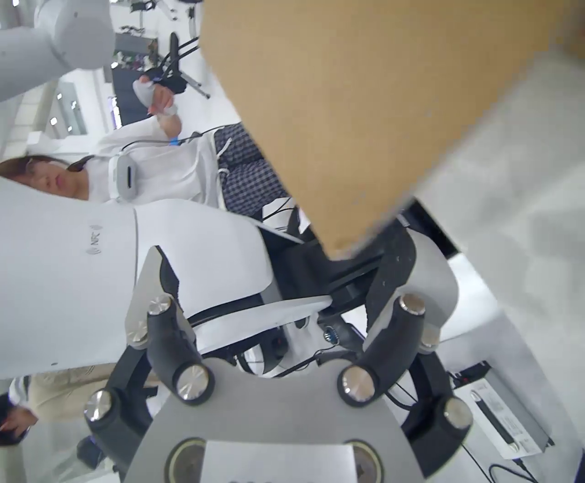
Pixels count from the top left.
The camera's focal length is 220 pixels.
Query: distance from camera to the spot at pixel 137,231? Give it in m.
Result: 0.262 meters
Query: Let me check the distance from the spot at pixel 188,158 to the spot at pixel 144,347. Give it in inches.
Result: 33.1 inches
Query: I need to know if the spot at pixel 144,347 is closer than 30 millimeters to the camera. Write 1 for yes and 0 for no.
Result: 0
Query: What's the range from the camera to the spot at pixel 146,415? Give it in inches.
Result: 2.5 inches
